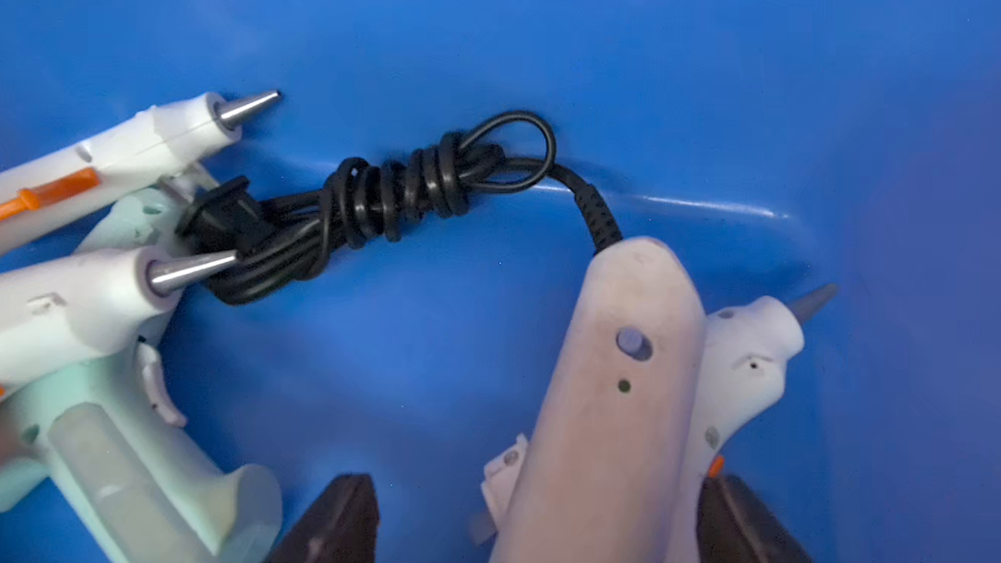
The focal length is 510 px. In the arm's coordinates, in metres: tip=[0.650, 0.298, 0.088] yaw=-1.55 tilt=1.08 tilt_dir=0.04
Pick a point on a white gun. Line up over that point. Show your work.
White gun: at (598, 430)
Spot straight below the gripper: (551, 516)
Error right in the picture ≈ 0.010 m
Error up in the picture ≈ 0.016 m
Picture right, in the arm's axes = (cos(yaw), sin(yaw)) = (cos(-1.55), sin(-1.55)) = (0.021, -1.000)
Picture up, in the arm's axes = (-sin(yaw), cos(yaw)) = (1.000, 0.021)
Move = error right × picture right + error up × picture up = 0.010 × (0.021, -1.000) + 0.016 × (1.000, 0.021) = (0.016, -0.010) m
Target = tip + move = (0.650, 0.298) + (0.016, -0.010) = (0.666, 0.288) m
Length of the move = √(0.016² + (-0.010)²) = 0.019 m
Lined up before moving (within 0.02 m)? 0.019 < 0.02, so yes
